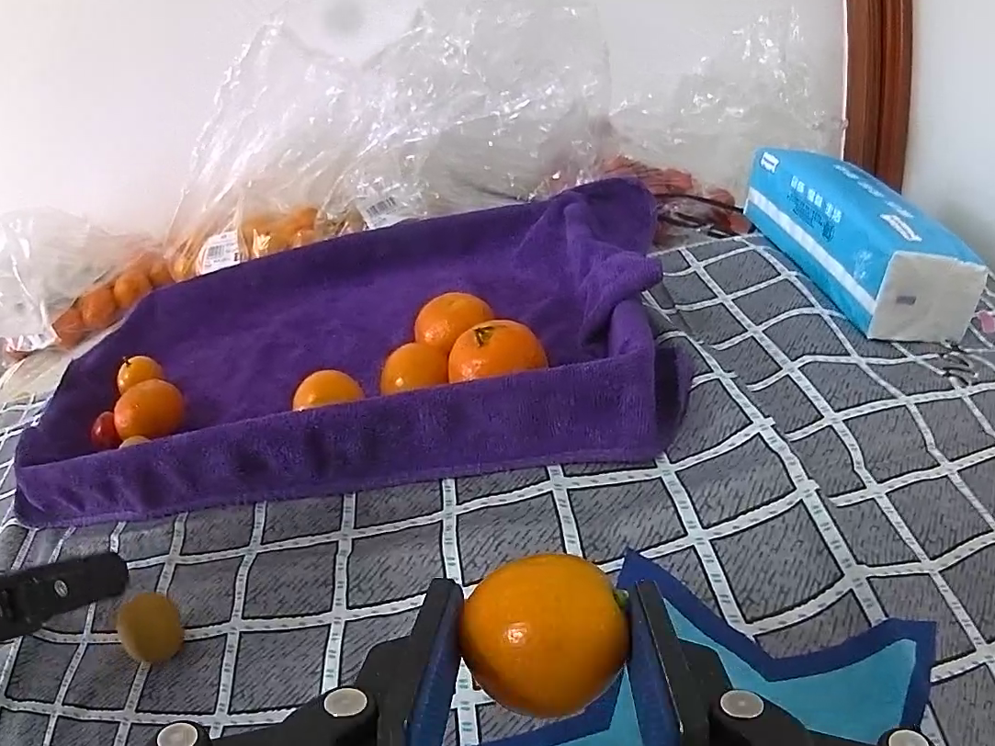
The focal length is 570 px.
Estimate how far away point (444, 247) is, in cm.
35.7
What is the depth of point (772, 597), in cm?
16.4
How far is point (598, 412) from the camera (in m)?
0.210
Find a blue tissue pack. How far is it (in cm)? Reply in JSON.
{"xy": [898, 273], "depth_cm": 22.8}
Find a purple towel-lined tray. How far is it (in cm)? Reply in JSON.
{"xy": [566, 265], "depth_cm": 31.7}
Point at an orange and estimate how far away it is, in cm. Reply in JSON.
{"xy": [545, 629], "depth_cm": 9.7}
